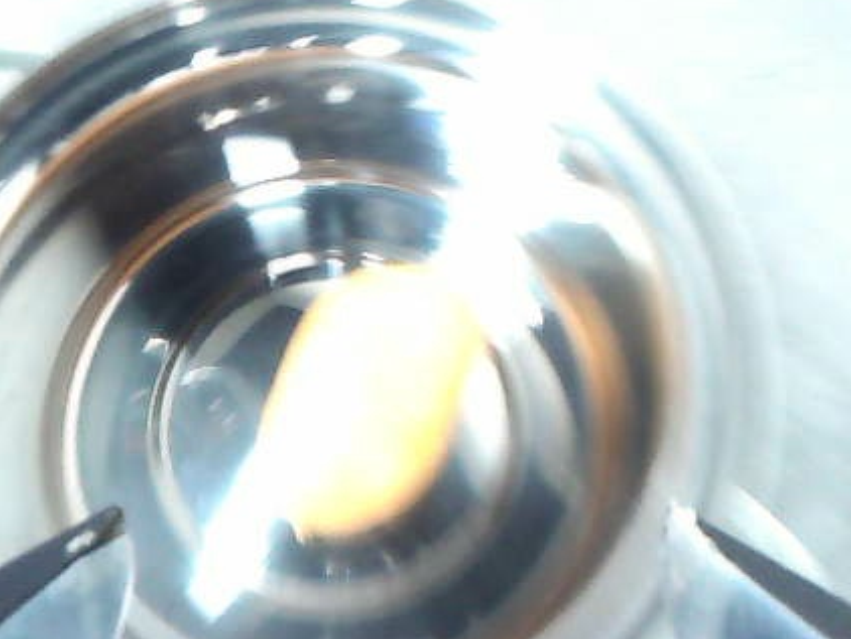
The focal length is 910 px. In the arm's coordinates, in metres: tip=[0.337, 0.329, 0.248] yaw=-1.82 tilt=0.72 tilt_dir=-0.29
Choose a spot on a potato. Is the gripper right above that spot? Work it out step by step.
Potato: pixel (368, 402)
Where the gripper would land: (372, 622)
Error right in the image ≈ -0.004 m
Error up in the image ≈ 0.057 m
Image right, in the arm's axes = (cos(yaw), sin(yaw)) = (cos(-1.82), sin(-1.82)) = (-0.247, -0.969)
Image up, in the arm's axes = (-sin(yaw), cos(yaw)) = (0.969, -0.247)
Move = error right · image right + error up · image up = -0.004 · (-0.247, -0.969) + 0.057 · (0.969, -0.247) = (0.056, -0.010) m
Target = tip + move = (0.337, 0.329) + (0.056, -0.010) = (0.393, 0.319) m
Length of the move = √(0.056² + (-0.010)²) = 0.057 m
Lined up (within 0.02 m)? 0.057 ≥ 0.02, so no
